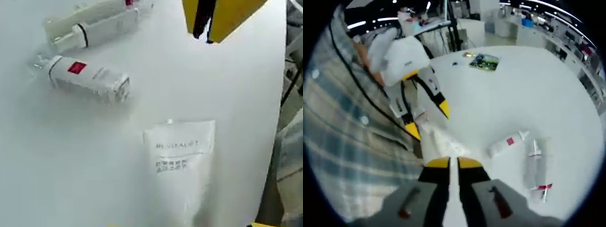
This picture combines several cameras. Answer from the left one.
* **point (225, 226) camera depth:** 6 in
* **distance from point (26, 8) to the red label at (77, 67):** 12 in
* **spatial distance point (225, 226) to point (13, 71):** 12 in
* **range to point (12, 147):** 7 in
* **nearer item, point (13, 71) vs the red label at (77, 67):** the red label at (77, 67)
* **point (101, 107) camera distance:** 8 in
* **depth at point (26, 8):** 14 in
